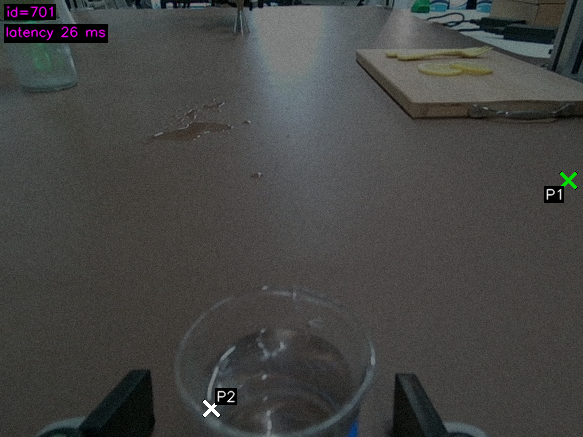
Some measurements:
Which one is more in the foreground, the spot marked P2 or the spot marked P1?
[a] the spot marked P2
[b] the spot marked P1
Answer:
a
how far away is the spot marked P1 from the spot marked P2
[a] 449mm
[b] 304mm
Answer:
b
